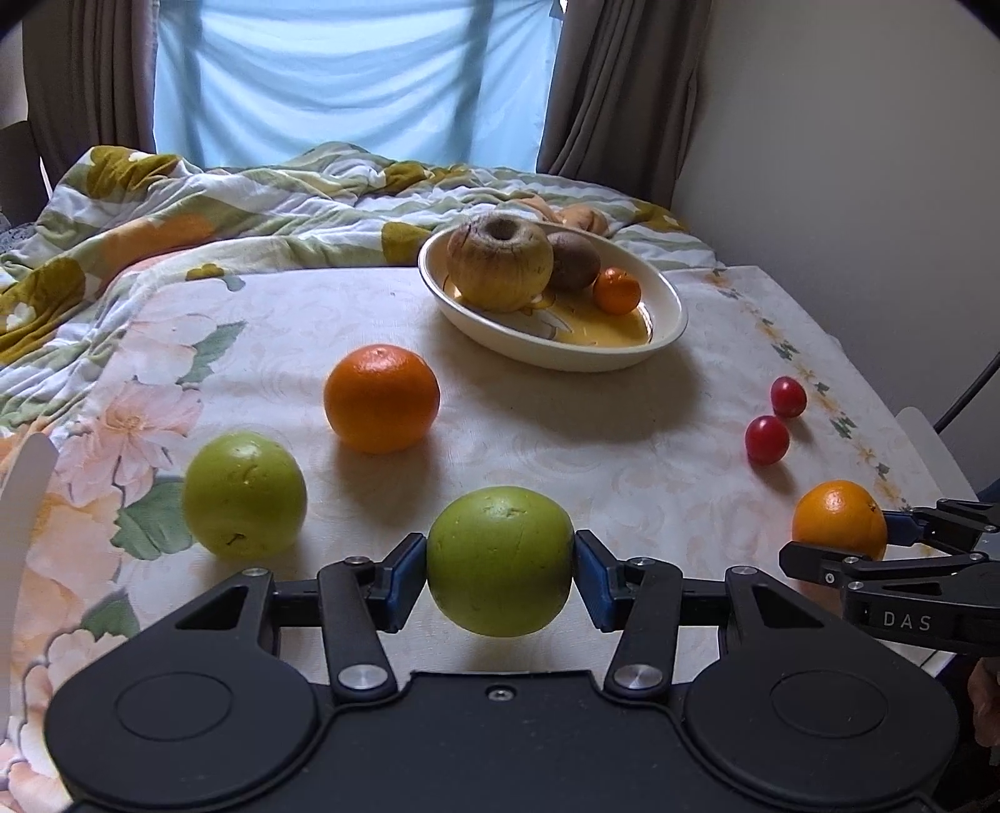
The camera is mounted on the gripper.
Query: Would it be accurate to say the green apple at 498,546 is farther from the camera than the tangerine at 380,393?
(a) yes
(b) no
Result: (b) no
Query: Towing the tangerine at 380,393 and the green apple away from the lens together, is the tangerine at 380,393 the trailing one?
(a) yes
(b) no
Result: (b) no
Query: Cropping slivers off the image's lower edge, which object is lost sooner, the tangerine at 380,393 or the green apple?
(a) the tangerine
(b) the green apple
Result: (b) the green apple
